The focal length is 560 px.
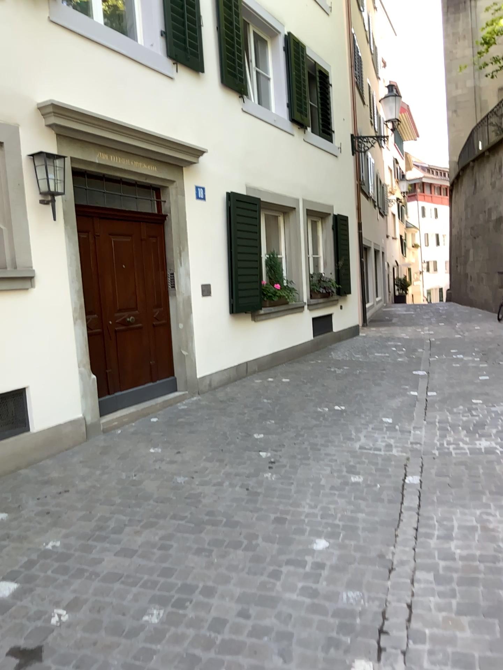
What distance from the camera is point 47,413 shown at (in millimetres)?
4523

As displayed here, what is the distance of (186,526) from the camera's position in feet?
10.5

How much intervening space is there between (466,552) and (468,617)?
537mm

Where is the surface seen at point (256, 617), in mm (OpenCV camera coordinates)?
(18, 1213, 2377)

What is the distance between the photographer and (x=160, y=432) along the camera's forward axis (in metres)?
4.98

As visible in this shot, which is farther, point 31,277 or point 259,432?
point 259,432

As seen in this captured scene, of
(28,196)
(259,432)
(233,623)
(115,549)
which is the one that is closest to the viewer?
(233,623)

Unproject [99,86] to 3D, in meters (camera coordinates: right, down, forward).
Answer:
(-1.32, -2.14, 4.83)

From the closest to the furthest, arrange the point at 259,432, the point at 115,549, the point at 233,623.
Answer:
the point at 233,623
the point at 115,549
the point at 259,432

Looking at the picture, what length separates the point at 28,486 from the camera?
386 cm

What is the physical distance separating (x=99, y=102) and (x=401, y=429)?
386cm

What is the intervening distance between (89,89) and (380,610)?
4453mm

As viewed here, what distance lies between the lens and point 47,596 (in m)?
2.58

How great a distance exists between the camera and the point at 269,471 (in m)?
4.03

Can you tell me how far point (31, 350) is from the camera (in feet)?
14.4

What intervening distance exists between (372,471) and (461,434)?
1.12 m

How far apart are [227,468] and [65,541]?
53.0 inches

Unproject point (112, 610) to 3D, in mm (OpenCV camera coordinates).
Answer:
(-616, 1219, 2457)

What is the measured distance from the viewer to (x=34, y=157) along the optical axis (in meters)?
4.40

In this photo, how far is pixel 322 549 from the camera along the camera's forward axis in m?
2.92

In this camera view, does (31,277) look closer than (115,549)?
No

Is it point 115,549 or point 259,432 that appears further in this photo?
point 259,432

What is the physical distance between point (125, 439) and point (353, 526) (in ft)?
7.64
